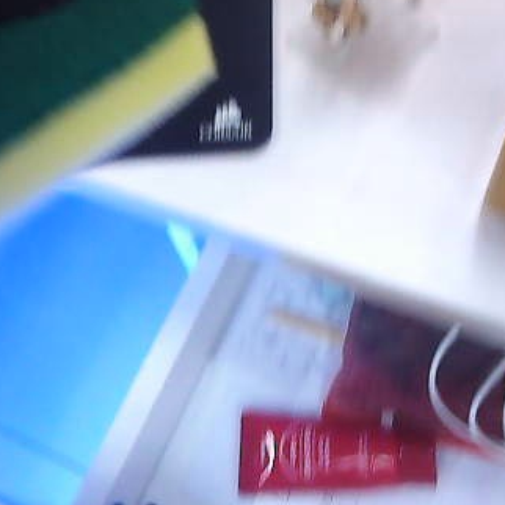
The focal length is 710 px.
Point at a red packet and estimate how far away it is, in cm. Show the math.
Pixel: (337, 454)
Endpoints: (240, 453), (435, 453)
Size in pixels = 435 - 240 = 195 px
Physical size: about 12.0 cm
Depth = focal length * physical size / size in pixels = 710 * 12.0 / 195 = 43.7 cm
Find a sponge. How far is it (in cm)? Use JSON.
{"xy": [35, 85], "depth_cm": 20.5}
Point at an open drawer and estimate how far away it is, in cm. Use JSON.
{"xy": [168, 385], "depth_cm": 45.0}
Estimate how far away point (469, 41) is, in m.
0.390
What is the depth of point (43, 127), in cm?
19.7
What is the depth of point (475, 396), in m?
0.441
